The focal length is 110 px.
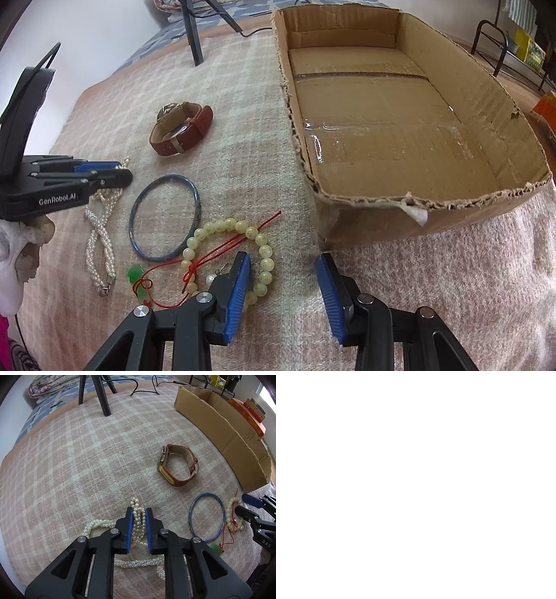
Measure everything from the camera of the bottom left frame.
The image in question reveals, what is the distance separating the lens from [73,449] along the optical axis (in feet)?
0.50

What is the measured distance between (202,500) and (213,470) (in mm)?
59

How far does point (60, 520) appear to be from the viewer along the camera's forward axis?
112 millimetres

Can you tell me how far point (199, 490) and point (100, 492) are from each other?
0.13 m

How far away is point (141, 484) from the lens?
0.436 feet

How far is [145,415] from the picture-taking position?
0.18 m

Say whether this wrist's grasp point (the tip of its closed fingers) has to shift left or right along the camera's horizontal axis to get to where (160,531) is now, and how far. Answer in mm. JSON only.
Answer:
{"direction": "right", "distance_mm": 17}

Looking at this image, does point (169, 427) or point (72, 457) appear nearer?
point (72, 457)

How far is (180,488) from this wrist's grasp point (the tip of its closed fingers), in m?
0.06

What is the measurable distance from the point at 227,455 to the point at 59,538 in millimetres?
306

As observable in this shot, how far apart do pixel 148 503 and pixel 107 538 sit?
0.07m

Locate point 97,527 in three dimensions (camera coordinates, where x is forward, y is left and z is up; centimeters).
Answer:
(11.3, 4.9, -5.3)

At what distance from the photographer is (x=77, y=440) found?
0.523 ft

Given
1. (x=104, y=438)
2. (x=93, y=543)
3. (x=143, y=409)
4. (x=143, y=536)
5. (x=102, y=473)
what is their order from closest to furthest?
(x=93, y=543), (x=143, y=536), (x=102, y=473), (x=104, y=438), (x=143, y=409)

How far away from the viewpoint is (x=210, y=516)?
0.12m

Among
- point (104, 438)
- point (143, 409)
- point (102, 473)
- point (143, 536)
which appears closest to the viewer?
point (143, 536)

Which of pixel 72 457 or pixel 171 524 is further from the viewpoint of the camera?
pixel 72 457

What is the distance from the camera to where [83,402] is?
215mm

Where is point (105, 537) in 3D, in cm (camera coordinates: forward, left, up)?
(6.4, 2.2, -3.7)

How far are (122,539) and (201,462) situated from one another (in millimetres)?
155

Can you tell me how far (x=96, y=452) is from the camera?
0.15m

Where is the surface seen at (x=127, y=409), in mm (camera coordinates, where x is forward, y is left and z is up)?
(190, 24, 161)

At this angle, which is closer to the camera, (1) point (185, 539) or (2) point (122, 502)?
(1) point (185, 539)

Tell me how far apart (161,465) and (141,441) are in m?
0.06

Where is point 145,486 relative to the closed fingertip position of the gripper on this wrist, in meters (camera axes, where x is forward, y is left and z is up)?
(0.001, -0.008, 0.031)

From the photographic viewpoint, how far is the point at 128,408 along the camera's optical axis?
0.19 meters

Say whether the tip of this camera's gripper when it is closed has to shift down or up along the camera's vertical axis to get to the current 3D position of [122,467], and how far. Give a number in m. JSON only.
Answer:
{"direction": "up", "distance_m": 0.056}
